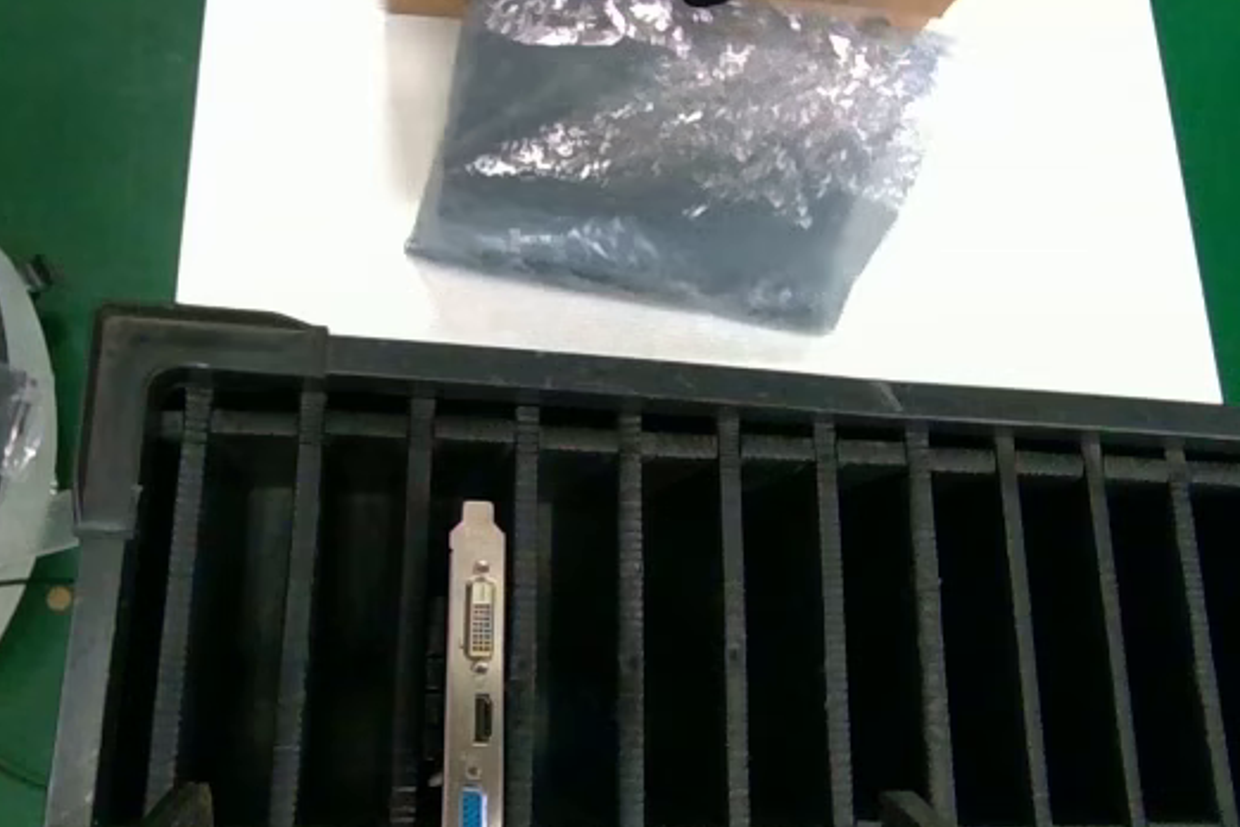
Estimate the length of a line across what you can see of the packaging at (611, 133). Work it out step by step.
Real size: about 24.2 cm
Endpoints: (450, 103), (908, 189)
Size in the image = sqrt((908 - 450)^2 + (189 - 103)^2) = 466 px
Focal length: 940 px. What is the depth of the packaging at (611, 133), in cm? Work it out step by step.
Distance = focal length * real size / size in the image = 940 * 24.2 / 466 = 48.8 cm
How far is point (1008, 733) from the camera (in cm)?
35.1
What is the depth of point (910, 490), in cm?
36.3
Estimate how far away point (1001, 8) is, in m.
0.58
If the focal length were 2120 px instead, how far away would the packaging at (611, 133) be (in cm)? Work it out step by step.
Distance = focal length * real size / size in the image = 2120 * 24.2 / 466 = 110.1 cm
